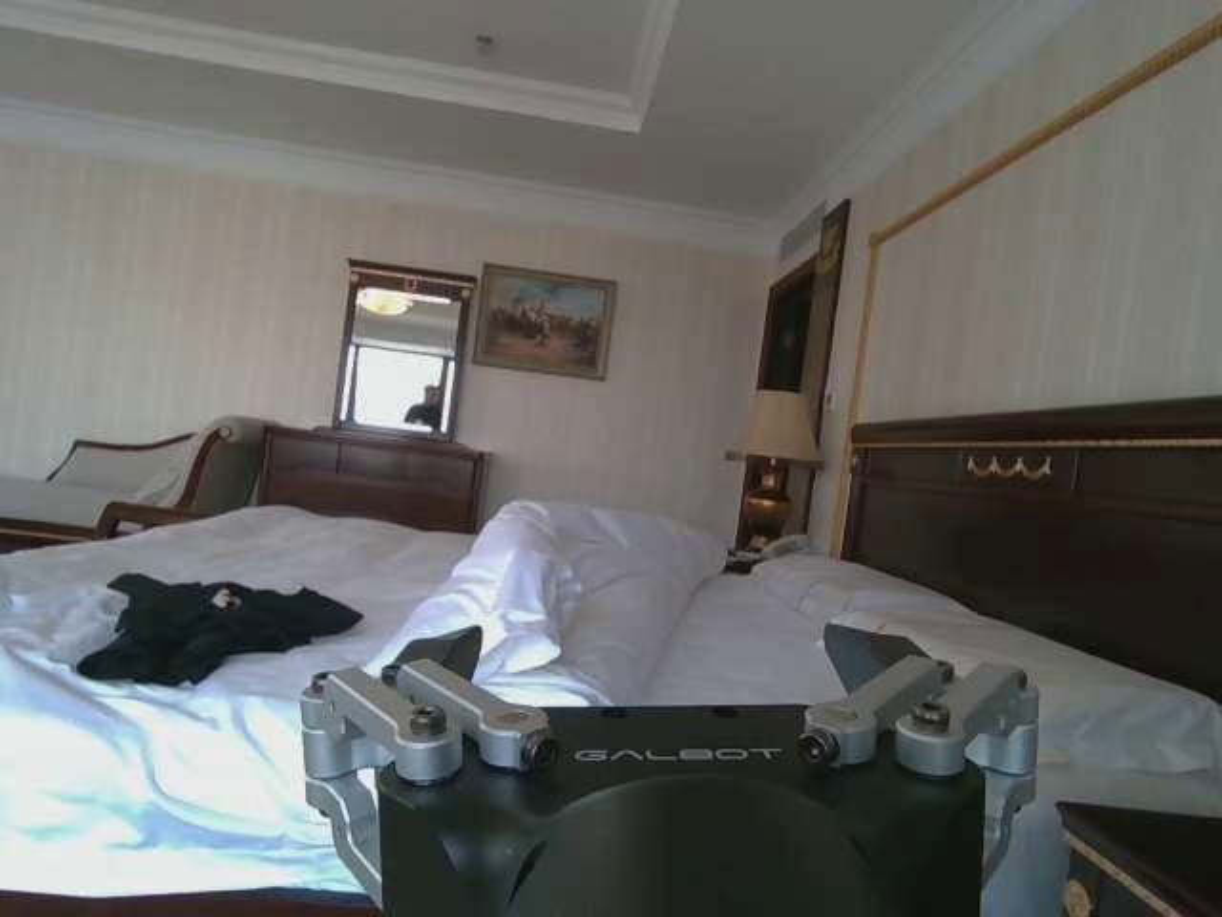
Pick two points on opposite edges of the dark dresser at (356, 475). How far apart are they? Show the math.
True size ~ 112.0 cm
Endpoints: (263, 464), (479, 491)
Size in the image = sqrt((479 - 263)**2 + (491 - 464)**2) = 218 px
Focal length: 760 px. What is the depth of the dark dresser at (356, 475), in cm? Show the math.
Distance from the camera = focal length * true size / size in the image = 760 * 112.0 / 218 = 390.5 cm
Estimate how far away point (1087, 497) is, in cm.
164.0
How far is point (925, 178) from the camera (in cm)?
269.8
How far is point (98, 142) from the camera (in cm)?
417.5
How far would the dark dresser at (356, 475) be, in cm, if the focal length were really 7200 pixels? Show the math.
Distance from the camera = focal length * true size / size in the image = 7200 * 112.0 / 218 = 3699.1 cm
